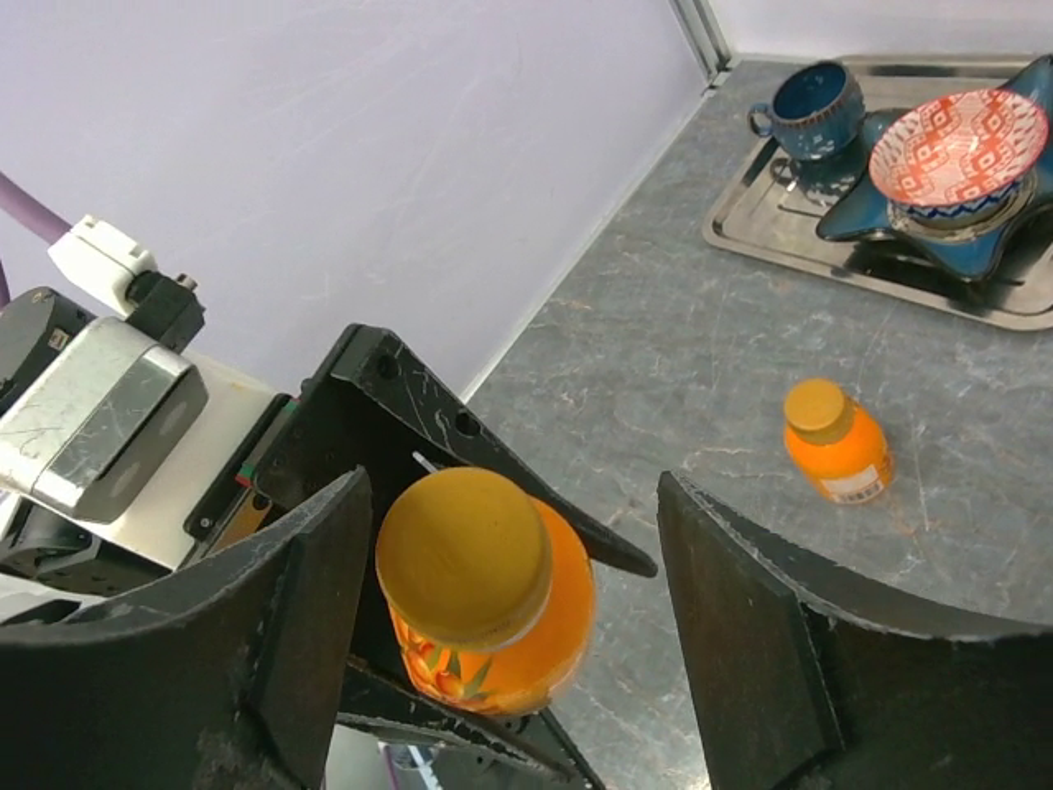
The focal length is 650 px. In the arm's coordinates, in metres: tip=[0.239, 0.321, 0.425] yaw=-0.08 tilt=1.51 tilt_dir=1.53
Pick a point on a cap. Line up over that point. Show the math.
Cap: pixel (464, 558)
Going straight down, the gripper lands at: (517, 487)
Gap right in the picture ≈ -0.014 m
Gap up in the picture ≈ -0.014 m
Picture right, in the arm's axes = (cos(yaw), sin(yaw)) = (cos(-0.08), sin(-0.08)) = (0.997, -0.080)
Picture up, in the arm's axes = (-sin(yaw), cos(yaw)) = (0.080, 0.997)
Move = gap right × picture right + gap up × picture up = -0.014 × (0.997, -0.080) + (-0.014) × (0.080, 0.997) = (-0.015, -0.013) m
New position = tip + move = (0.239, 0.321) + (-0.015, -0.013) = (0.224, 0.308) m
Length of the move = √((-0.015)² + (-0.013)²) = 0.01985 m
Lined up already (within 0.02 m)? 0.01985 < 0.02, so yes
